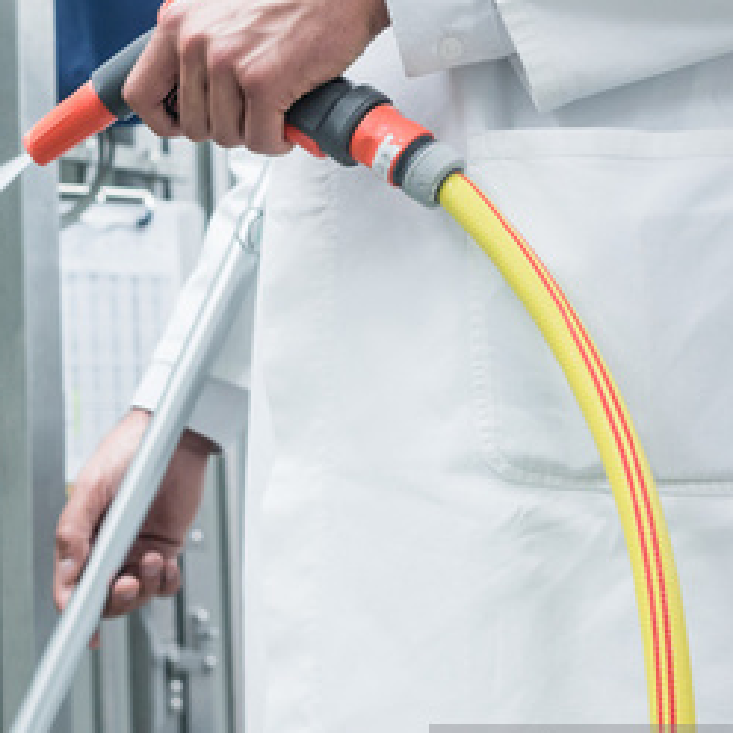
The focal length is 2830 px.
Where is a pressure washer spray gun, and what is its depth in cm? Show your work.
Location: (305, 125)
Edge pixels: (57, 104), (459, 155)
Apparent size = √((459 - 57)² + (155 - 104)²) = 405 px
Real size ≈ 18.1 cm
Distance from the camera = focal length · real size / apparent size = 2830 · 18.1 / 405 = 126.5 cm
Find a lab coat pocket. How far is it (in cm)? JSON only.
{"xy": [654, 305], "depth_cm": 124.9}
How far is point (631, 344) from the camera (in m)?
1.250
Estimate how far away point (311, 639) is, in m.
1.311
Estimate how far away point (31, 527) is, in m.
1.817
